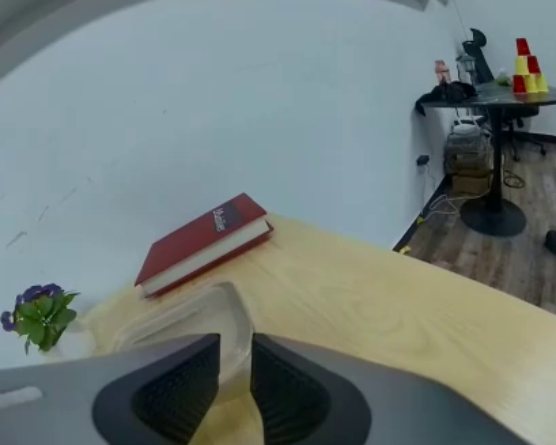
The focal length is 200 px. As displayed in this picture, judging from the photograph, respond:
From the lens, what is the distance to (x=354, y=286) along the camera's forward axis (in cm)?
20.4

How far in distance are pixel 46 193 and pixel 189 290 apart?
0.376 meters

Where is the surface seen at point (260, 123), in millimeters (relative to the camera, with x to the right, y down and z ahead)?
(-39, -258, 507)

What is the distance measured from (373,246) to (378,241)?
31.48 inches

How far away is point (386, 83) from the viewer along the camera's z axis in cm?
79.4

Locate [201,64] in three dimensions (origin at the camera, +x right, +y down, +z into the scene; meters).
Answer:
(-0.162, -0.376, 0.396)

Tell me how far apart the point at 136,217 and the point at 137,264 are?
11.4 centimetres

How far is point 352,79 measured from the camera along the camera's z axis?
672 millimetres

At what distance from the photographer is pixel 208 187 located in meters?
0.464

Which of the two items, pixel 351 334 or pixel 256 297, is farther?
pixel 256 297

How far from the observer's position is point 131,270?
388mm

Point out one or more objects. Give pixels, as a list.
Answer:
- round table (492,94)

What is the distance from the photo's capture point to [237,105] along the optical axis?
46.4 centimetres

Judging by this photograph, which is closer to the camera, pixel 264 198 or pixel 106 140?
pixel 106 140

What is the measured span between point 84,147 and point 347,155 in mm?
760

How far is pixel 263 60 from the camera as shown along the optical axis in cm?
47.7

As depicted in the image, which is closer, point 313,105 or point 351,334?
point 351,334

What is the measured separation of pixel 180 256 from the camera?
0.982 ft
